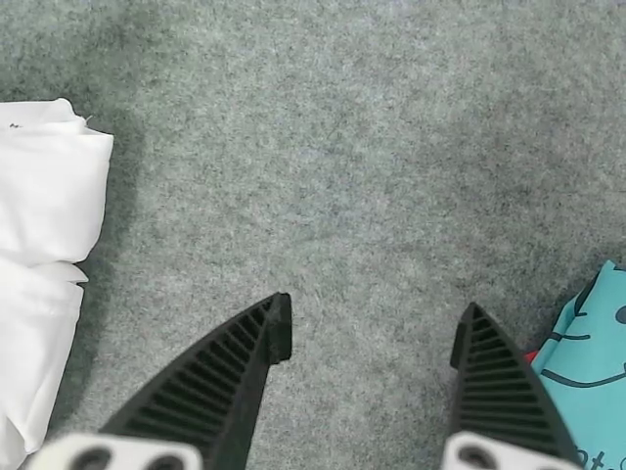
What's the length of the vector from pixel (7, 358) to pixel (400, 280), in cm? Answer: The distance of pixel (7, 358) from pixel (400, 280) is about 24.1 cm.
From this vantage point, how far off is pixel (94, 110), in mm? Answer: In camera coordinates, pixel (94, 110) has a depth of 260 mm.
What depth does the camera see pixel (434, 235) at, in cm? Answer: Looking through the camera, pixel (434, 235) is about 27.1 cm away.
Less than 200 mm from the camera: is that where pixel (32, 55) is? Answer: Nope.
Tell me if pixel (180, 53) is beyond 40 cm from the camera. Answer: Nope.
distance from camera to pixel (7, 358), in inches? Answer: The camera sees pixel (7, 358) at a depth of 10.3 in.
